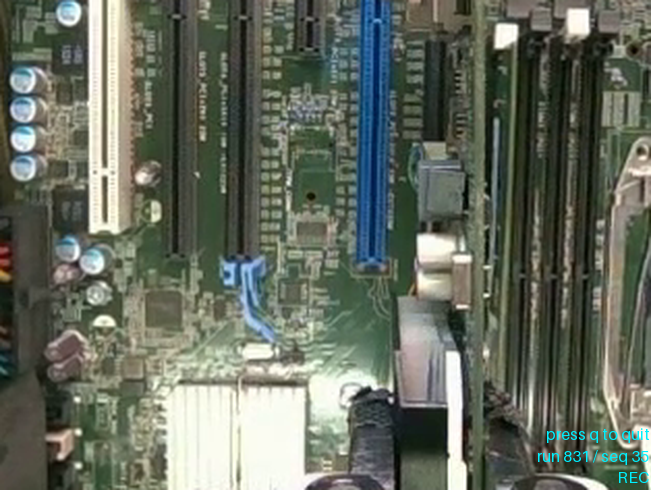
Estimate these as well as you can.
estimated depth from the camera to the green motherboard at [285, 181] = 263 mm
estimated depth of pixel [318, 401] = 273 mm
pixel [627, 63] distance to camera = 250 mm
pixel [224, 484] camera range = 277 mm
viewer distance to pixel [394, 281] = 266 mm
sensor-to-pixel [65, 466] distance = 281 mm
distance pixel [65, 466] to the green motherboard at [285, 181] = 118 mm
